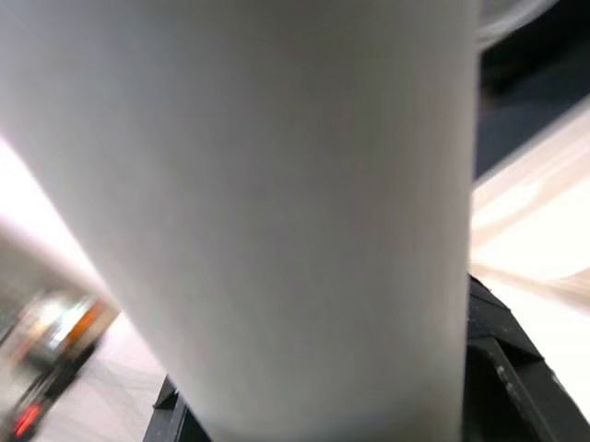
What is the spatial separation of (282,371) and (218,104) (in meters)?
0.041

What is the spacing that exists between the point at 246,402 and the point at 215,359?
0.010m

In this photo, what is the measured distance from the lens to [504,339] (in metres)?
0.066

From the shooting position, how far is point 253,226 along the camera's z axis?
46 mm

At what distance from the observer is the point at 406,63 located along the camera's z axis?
45 mm

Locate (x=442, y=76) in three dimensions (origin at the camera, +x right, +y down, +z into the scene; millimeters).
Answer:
(19, -18, 47)

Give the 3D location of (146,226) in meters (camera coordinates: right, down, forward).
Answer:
(-0.019, 0.001, 0.048)

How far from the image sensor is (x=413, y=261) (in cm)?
5.4

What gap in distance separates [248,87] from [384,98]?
0.016 m

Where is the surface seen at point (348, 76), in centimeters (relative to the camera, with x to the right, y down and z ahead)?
(0.6, -1.6, 4.3)

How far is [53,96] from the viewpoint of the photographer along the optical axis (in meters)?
0.044

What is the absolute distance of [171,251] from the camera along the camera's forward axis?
0.160ft

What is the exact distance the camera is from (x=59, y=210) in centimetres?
5.3

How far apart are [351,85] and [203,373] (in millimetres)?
50

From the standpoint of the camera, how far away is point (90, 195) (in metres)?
0.049

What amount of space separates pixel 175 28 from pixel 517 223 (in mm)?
364

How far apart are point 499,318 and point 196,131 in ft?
0.220

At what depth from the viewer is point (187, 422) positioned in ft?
0.217
